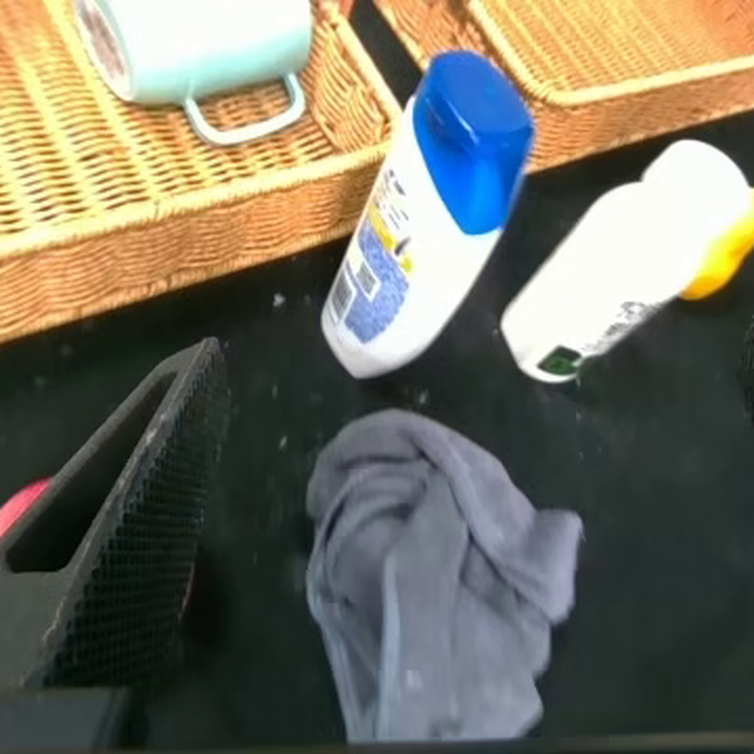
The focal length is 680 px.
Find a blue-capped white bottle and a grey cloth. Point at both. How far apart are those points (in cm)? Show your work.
Blue-capped white bottle: at (449, 179), depth ≈ 23.2 cm
Grey cloth: at (438, 572), depth ≈ 24.9 cm
Gap in the image plane ≈ 14.0 cm
Depth gap = 24.9 − 23.2 = 1.7 cm
Total distance = √(gap in the image plane² + depth gap²) = √(14.0² + 1.7²) = 14.1 cm
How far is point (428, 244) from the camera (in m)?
0.253
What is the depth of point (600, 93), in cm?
41.8
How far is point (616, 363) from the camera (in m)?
0.416
